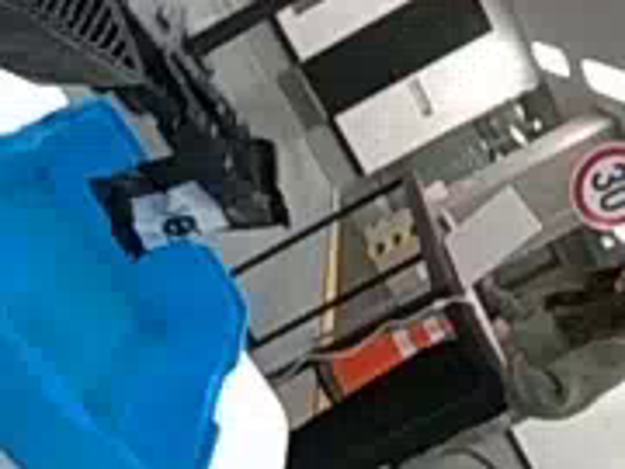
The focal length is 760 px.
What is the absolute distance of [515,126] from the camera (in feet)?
20.860

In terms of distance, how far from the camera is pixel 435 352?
80.15 inches

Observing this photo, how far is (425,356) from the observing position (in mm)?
2057

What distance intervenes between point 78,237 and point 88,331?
9.7 cm

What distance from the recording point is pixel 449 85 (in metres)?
6.344

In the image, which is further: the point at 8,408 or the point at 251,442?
the point at 251,442

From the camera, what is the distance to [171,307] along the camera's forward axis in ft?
2.337

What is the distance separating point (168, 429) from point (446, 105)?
608.6 cm

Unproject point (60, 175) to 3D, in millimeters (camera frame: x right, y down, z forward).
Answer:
(-203, -47, 655)

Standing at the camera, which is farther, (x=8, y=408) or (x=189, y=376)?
(x=189, y=376)

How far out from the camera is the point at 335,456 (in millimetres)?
2015

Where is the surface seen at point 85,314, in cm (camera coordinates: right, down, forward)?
(-17.7, 6.5, 62.4)

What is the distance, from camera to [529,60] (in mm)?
6313

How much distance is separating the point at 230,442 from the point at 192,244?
0.645 ft

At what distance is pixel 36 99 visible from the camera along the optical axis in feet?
2.468

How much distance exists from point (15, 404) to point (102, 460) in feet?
0.183

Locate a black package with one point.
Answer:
(175, 213)
